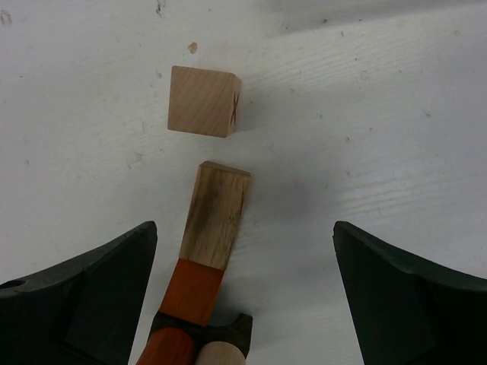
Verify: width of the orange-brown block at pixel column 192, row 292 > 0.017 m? Yes.
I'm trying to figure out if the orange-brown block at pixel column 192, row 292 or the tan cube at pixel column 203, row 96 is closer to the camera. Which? tan cube
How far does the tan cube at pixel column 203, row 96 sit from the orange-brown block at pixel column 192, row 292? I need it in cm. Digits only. 11.4
